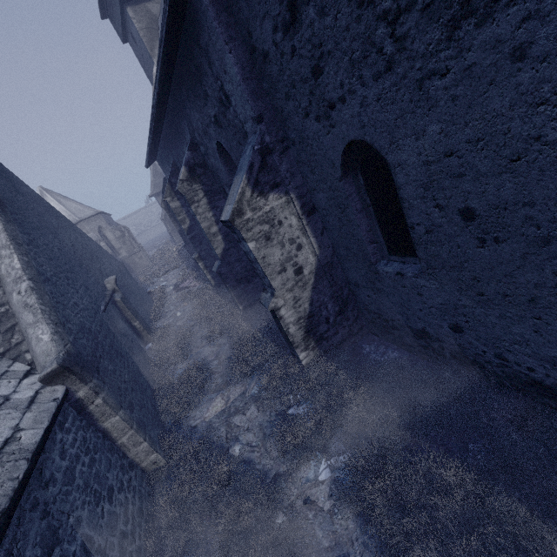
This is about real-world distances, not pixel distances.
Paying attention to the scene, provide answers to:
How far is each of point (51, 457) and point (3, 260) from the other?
4514mm

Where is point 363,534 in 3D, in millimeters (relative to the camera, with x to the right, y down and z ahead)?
(1091, 3295, 3580)

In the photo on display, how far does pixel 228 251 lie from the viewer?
30.7 ft

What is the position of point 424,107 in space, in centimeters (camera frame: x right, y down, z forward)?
(145, -170, 278)

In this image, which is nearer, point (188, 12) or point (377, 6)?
point (377, 6)

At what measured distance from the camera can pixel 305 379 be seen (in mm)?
5938

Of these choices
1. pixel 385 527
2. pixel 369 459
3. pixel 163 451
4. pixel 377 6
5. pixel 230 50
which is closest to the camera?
pixel 377 6

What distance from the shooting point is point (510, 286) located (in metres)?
3.11

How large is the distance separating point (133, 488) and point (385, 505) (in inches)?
173

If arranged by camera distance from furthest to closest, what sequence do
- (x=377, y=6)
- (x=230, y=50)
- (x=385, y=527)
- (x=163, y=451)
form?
(x=163, y=451)
(x=230, y=50)
(x=385, y=527)
(x=377, y=6)

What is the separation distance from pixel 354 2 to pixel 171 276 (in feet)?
73.0

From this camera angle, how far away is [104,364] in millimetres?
6207

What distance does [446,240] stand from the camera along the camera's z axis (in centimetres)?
346

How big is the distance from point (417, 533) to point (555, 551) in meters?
1.24

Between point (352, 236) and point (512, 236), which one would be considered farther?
point (352, 236)

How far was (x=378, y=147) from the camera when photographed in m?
3.49

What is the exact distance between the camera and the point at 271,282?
5457 millimetres

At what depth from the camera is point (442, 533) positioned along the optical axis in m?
3.05

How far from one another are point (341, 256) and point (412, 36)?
366cm

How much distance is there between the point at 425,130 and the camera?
289cm

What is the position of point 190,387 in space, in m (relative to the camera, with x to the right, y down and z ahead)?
(-2.43, 3.01, 7.66)

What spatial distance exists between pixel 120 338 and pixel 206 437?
4803mm

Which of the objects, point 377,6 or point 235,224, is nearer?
point 377,6
